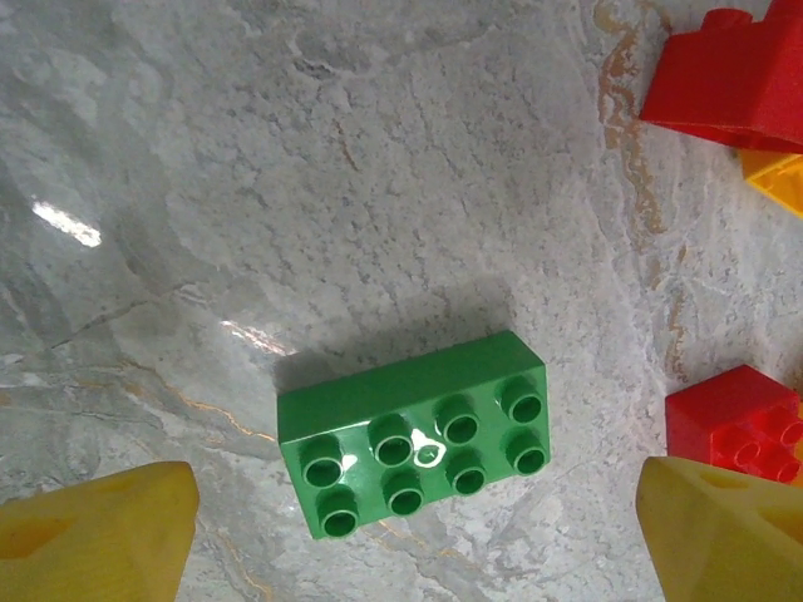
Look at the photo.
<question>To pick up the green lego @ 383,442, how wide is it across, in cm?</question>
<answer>Around 3.6 cm across.</answer>
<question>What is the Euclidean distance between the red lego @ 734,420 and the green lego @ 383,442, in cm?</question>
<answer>Roughly 10.8 cm.</answer>
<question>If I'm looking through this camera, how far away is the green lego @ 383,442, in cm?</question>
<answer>It's 10.7 cm away.</answer>
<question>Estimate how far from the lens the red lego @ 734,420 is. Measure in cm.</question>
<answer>About 14.4 cm.</answer>
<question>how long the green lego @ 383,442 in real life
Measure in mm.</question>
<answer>That's around 61 mm.</answer>
